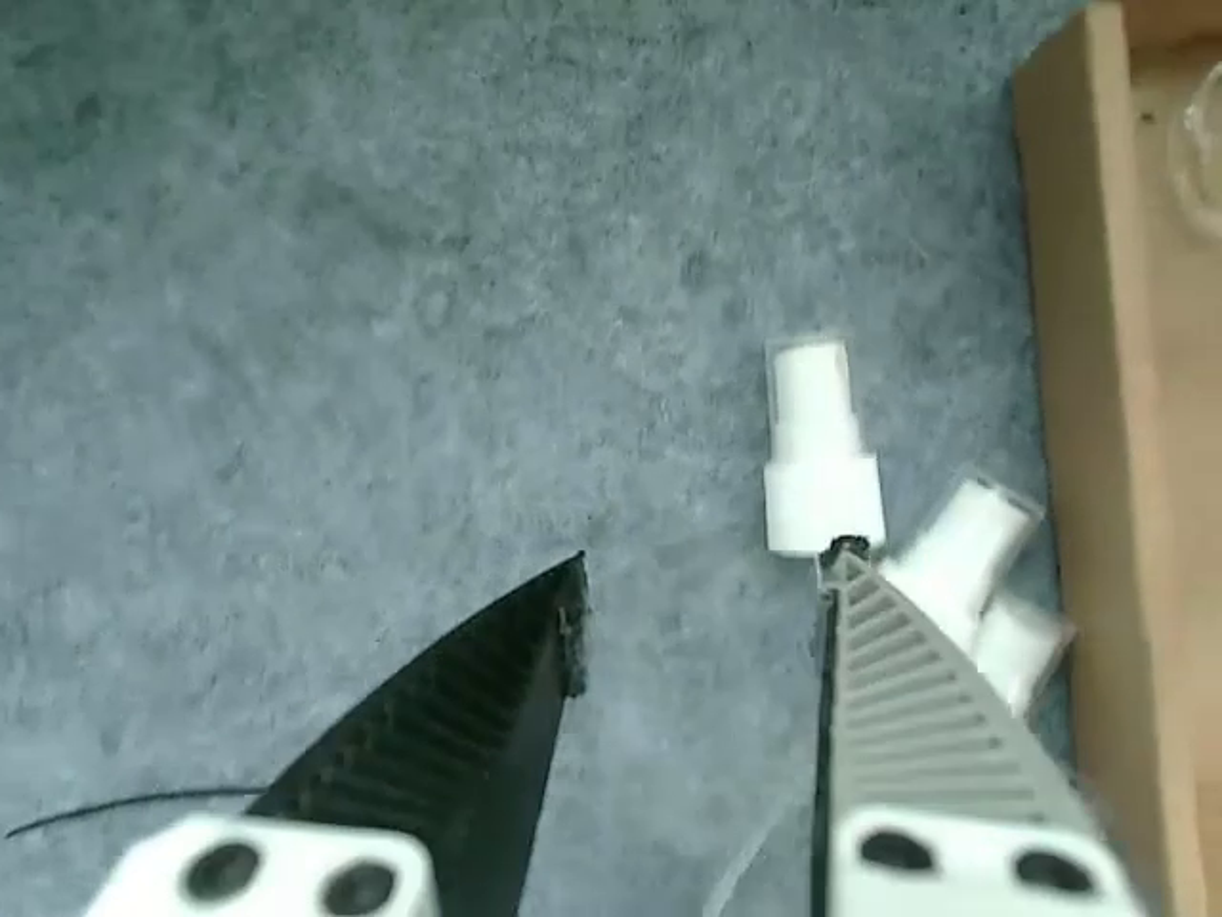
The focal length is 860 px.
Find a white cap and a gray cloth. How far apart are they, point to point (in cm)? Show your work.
White cap: pixel (821, 482), depth: about 16.5 cm
Gray cloth: pixel (396, 297), depth: about 18.9 cm
Offset in the image plane: about 9.6 cm
Depth offset = 18.9 - 16.5 = 2.4 cm
Straight-line distance = sqrt(offset in the image plane^2 + depth offset^2) = sqrt(9.6^2 + 2.4^2) = 9.9 cm
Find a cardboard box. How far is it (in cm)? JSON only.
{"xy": [1127, 277], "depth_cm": 13.3}
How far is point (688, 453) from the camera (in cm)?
18.7
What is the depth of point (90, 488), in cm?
20.6
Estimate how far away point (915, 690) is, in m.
0.10
